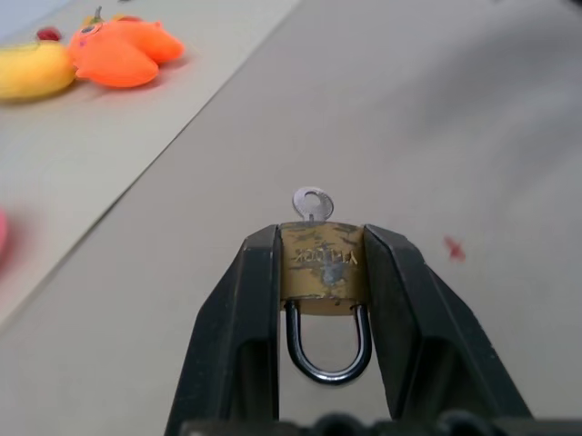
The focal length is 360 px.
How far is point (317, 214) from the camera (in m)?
0.110
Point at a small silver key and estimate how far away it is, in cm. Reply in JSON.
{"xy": [312, 213], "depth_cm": 11.0}
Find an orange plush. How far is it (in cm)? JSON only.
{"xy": [118, 54], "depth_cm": 34.3}
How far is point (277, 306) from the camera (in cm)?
6.5
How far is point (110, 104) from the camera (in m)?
0.337
